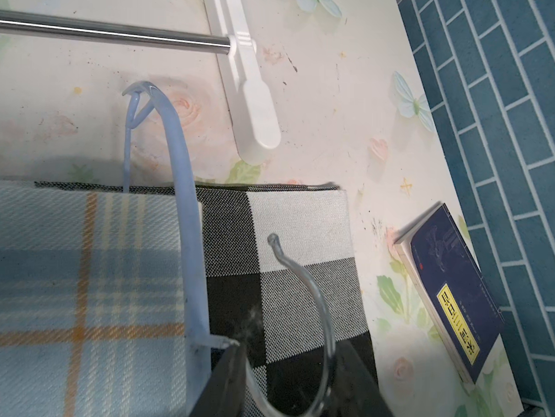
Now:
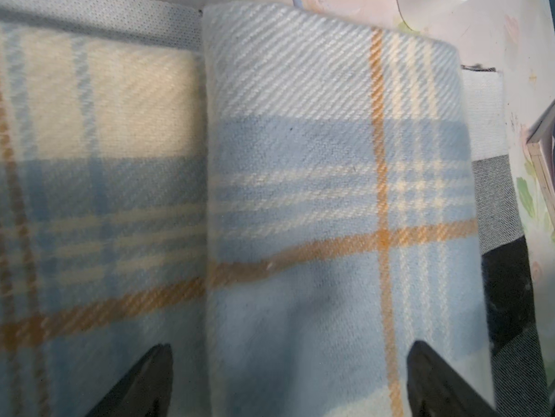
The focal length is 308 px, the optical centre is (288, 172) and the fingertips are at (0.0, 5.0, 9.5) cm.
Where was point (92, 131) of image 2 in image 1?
out of view
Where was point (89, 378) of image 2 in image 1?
out of view
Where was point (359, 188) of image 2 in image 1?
[60, 296]
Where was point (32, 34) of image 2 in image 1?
out of view
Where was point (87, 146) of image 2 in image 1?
out of view
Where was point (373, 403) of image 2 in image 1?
out of view
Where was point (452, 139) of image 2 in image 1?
[152, 263]
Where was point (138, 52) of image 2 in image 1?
out of view
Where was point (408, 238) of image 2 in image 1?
[100, 335]
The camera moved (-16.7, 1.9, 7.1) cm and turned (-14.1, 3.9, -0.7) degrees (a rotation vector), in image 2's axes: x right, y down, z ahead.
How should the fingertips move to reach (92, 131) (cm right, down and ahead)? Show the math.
In image 1: out of view, so can't triangulate
Depth ≈ 9.4 cm
Right of the camera = (x − centre x) × depth / focal length = (92 − 288) × 9.4 / 308 = -6.0 cm
Down from the camera = (y − centre y) × depth / focal length = (131 − 172) × 9.4 / 308 = -1.3 cm
Offset = (right, down, depth) − fingertips = (-6.0, -1.3, 9.4) − (0.0, 5.0, 9.5) = (-6.0, -6.3, -0.1) cm
Would closing now pinch that exact spot? no
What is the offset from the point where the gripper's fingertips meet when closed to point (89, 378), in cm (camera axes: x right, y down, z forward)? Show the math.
In image 1: out of view, so can't triangulate
Depth ≈ 9.6 cm
Right of the camera ≈ -6.2 cm
Down from the camera ≈ 6.0 cm
Offset = (right, down, depth) − fingertips = (-6.2, 6.0, 9.6) − (0.0, 5.0, 9.5) = (-6.2, 1.0, 0.1) cm
Would closing now pinch that exact spot? no
